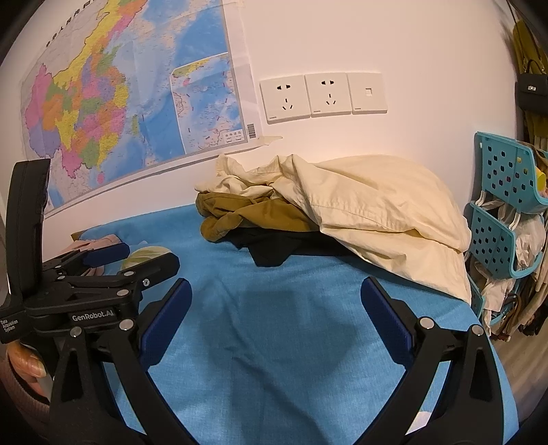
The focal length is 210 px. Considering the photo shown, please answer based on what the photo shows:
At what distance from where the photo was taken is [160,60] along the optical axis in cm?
29.1

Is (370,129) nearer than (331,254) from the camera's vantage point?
No

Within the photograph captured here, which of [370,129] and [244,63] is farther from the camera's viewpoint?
[370,129]

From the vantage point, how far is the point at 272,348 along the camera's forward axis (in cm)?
21.8

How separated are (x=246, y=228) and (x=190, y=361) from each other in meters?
0.208

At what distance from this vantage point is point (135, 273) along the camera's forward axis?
0.400ft

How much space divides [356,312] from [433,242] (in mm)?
126

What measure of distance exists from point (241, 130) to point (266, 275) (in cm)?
27.7

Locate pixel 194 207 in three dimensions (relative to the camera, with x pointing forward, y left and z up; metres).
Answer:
(0.453, 0.182, 0.033)

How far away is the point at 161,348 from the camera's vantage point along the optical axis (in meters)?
0.070

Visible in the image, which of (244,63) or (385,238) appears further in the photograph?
(244,63)

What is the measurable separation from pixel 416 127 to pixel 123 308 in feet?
1.897

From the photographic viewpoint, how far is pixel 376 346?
0.191 m

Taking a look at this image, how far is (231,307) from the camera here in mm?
278

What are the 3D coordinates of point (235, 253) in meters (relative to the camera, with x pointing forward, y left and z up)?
(0.355, 0.068, -0.052)

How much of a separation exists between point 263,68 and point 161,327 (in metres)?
0.422

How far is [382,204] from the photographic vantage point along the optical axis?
0.712ft

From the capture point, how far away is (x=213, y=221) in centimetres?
35.2

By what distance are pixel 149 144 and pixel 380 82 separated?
0.515 metres

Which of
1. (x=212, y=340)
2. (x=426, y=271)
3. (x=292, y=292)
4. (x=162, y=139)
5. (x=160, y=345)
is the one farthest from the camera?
(x=162, y=139)

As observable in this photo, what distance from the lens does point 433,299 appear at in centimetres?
19.2

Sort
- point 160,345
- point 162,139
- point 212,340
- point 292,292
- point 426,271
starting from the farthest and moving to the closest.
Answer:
point 162,139 → point 292,292 → point 212,340 → point 426,271 → point 160,345

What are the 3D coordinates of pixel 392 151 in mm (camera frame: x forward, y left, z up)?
(414, -268, 163)
